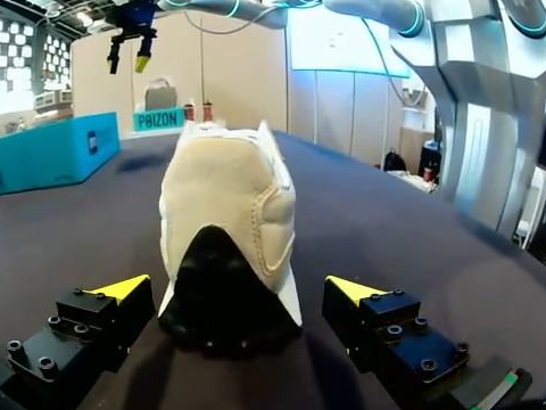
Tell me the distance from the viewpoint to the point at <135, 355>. About 4.3 in
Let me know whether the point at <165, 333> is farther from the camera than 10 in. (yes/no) No
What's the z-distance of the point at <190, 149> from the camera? About 3.8 in
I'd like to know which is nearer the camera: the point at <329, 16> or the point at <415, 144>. The point at <329, 16>
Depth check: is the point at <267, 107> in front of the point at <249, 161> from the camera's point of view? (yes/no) No
